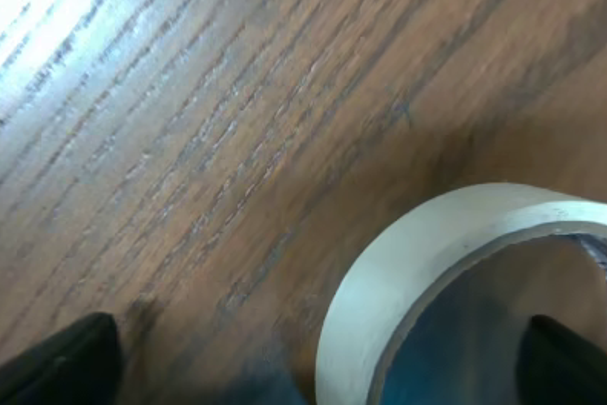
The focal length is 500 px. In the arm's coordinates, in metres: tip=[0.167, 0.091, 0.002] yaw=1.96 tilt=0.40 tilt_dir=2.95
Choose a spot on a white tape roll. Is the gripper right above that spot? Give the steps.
White tape roll: at (483, 218)
Spot straight below the gripper: (293, 303)
Offset right in the picture ≈ 0.035 m
Offset up in the picture ≈ 0.024 m
Picture right, in the arm's axes = (cos(yaw), sin(yaw)) = (cos(1.96), sin(1.96)) = (-0.379, 0.925)
Picture up, in the arm's axes = (-sin(yaw), cos(yaw)) = (-0.925, -0.379)
Move = offset right * picture right + offset up * picture up = 0.035 * (-0.379, 0.925) + 0.024 * (-0.925, -0.379) = (-0.035, 0.023) m
Goal = tip + move = (0.167, 0.091) + (-0.035, 0.023) = (0.132, 0.114) m
Length of the move = sqrt((-0.035)^2 + 0.023^2) = 0.042 m
Lined up (within 0.02 m)? 0.042 >= 0.02, so no
